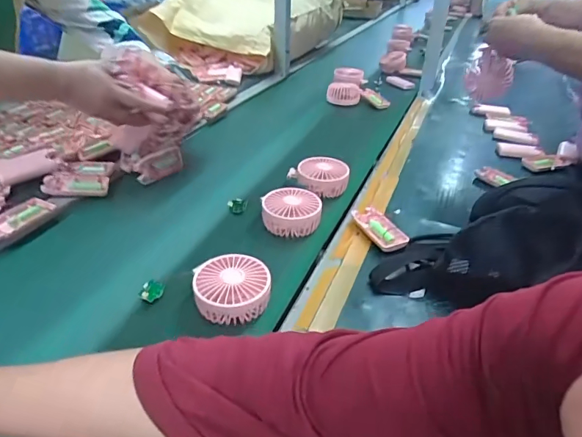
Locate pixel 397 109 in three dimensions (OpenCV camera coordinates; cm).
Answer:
(26.6, -27.2, 106.0)

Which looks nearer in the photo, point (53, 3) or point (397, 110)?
point (53, 3)

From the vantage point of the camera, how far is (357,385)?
24.1 centimetres

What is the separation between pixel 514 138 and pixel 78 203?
86.2 centimetres

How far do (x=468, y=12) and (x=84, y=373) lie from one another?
283.3 centimetres

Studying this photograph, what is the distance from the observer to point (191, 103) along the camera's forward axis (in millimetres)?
781

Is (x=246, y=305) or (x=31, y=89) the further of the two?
(x=31, y=89)

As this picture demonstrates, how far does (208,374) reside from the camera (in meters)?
0.29

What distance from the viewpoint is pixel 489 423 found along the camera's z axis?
210 mm

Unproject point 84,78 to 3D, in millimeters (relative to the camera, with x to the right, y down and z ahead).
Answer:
(-303, -205, 639)

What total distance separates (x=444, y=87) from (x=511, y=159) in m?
0.48

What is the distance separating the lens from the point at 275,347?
0.951 feet

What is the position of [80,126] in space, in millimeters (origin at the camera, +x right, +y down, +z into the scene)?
(-414, -181, 858)

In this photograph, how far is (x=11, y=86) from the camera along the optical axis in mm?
618

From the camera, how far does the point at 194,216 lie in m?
0.76

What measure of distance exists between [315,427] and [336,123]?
78.3 cm

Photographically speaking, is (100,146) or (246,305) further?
(100,146)

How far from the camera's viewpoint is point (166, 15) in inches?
52.09

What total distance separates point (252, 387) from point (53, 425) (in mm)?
152

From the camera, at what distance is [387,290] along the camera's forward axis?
0.53m

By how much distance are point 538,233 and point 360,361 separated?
333 mm

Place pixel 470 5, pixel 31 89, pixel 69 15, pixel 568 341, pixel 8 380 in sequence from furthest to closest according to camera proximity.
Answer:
pixel 470 5 > pixel 69 15 > pixel 31 89 > pixel 8 380 > pixel 568 341

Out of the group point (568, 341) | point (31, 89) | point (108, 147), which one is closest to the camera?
point (568, 341)
